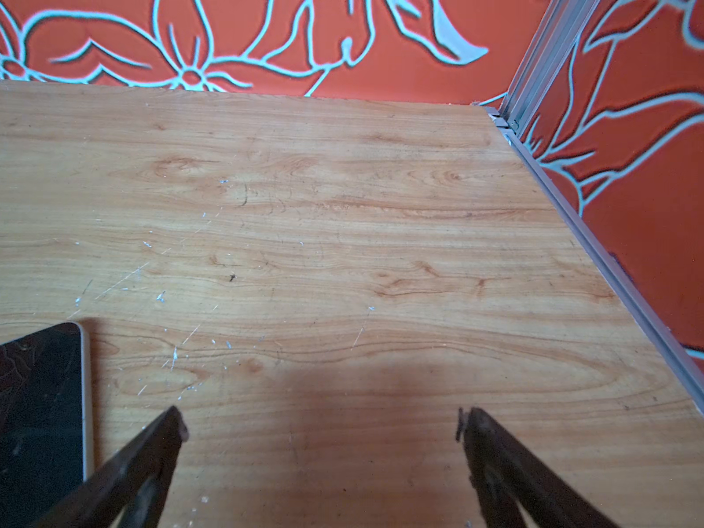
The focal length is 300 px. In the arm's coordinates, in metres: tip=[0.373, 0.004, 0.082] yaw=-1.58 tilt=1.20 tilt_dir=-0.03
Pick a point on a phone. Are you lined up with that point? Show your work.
Phone: pixel (1, 437)
Spot straight below the gripper: (314, 465)
Offset right in the image ≈ -0.146 m
Offset up in the image ≈ 0.010 m
Image right, in the arm's axes = (cos(yaw), sin(yaw)) = (cos(-1.58), sin(-1.58)) = (-0.009, -1.000)
Image up, in the arm's axes = (-sin(yaw), cos(yaw)) = (1.000, -0.009)
Move = offset right × image right + offset up × image up = -0.146 × (-0.009, -1.000) + 0.010 × (1.000, -0.009) = (0.011, 0.146) m
New position = tip + move = (0.373, 0.004) + (0.011, 0.146) = (0.384, 0.150) m
Length of the move = √(0.011² + 0.146²) = 0.146 m
Lined up (within 0.02 m)? 0.146 ≥ 0.02, so no
